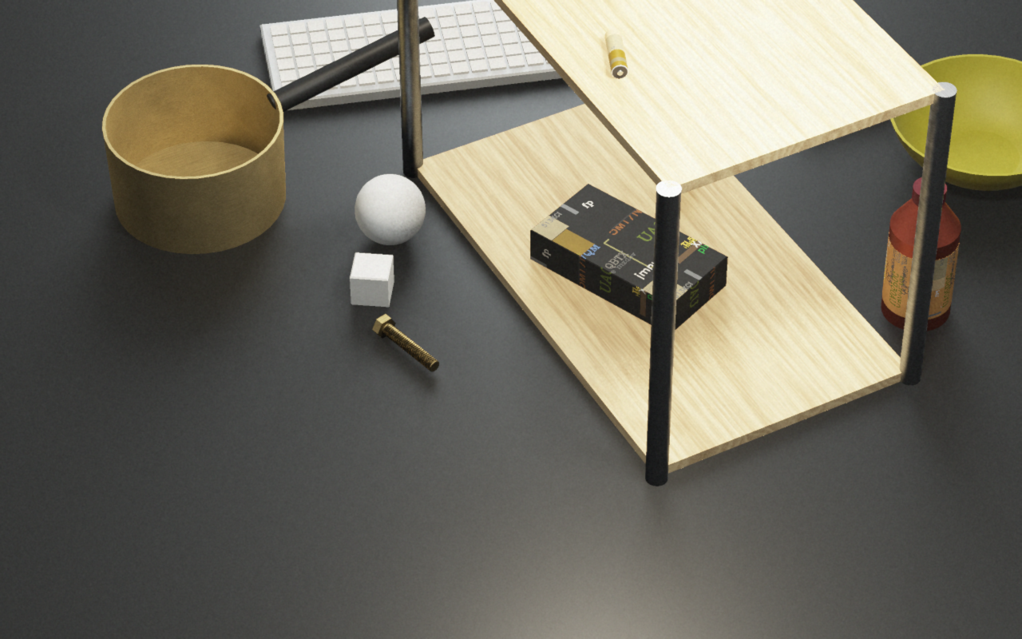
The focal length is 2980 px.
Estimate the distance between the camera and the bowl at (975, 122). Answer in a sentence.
I'd estimate 2.94 meters.
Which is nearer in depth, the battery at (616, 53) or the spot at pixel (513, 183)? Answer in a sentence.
It looks like the battery at (616, 53) is nearer.
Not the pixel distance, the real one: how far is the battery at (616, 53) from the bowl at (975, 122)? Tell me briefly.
Roughly 0.60 meters in a straight line.
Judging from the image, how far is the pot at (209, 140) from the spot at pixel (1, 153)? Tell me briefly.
Just about 0.20 meters.
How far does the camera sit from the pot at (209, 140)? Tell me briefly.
Maybe 2.92 meters.
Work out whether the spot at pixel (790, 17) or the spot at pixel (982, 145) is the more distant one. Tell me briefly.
Farther: the spot at pixel (982, 145)
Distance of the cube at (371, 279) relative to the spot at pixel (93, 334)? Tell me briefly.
About 0.26 meters apart.
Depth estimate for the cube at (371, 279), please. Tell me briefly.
2.73 meters from the camera.
